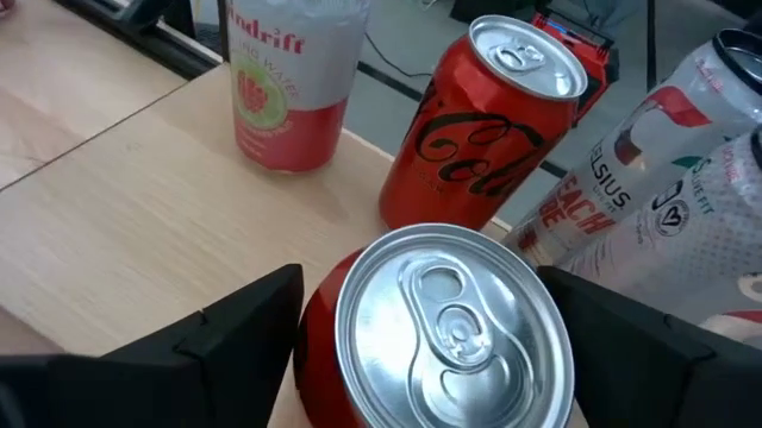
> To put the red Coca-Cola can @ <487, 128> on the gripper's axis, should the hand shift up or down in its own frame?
up
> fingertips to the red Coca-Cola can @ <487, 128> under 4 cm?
nope
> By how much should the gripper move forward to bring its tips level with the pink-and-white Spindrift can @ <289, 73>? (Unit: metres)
~0.092 m
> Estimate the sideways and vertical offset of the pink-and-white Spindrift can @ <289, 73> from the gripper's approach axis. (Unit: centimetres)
5.4 cm left, 5.5 cm up
